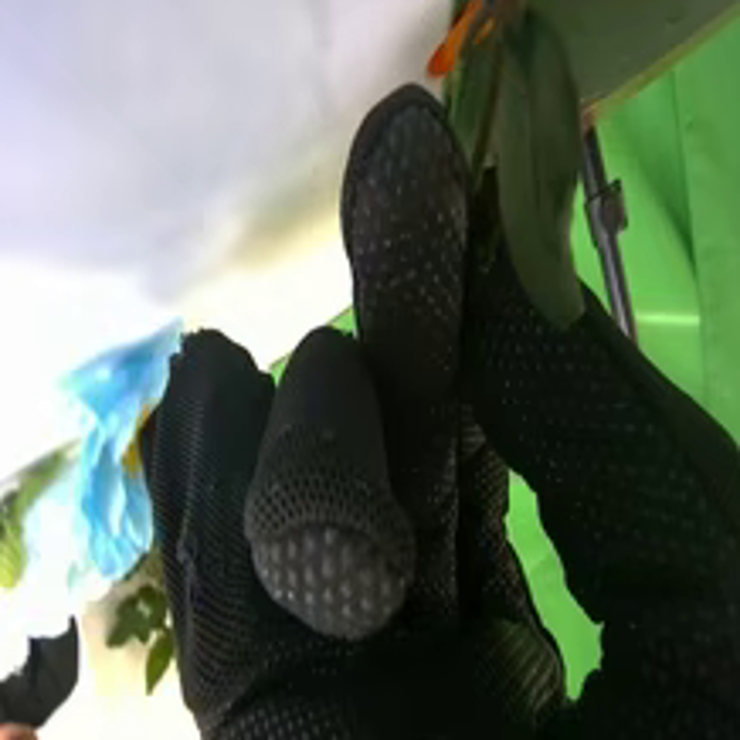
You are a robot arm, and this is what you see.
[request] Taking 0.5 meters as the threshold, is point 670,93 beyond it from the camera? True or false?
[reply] true
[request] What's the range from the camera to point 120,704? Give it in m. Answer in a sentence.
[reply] The z-distance from the camera to point 120,704 is 2.468 meters.
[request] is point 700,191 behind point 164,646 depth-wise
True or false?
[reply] false
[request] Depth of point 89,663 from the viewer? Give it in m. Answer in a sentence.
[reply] In camera coordinates, point 89,663 has a depth of 2.373 meters.
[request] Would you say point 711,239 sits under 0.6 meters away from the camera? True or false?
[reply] false
